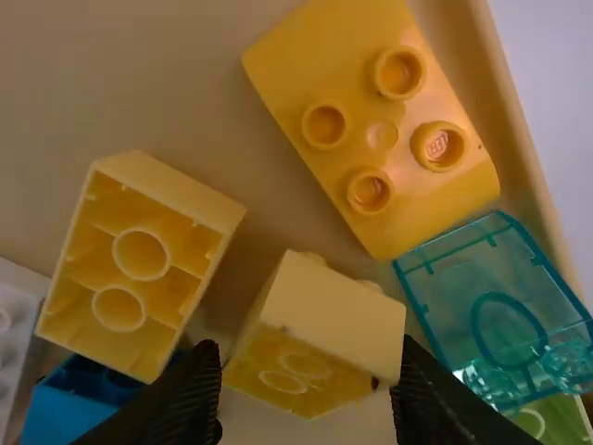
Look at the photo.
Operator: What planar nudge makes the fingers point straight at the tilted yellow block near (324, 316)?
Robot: Right by 0.2 inches, up by 0.8 inches
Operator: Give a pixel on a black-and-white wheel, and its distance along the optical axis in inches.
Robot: I can't tell, because I don't see any black-and-white wheel.
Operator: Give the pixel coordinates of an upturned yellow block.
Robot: (134, 260)
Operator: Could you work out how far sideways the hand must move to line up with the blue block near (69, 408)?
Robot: Left by 2.3 inches
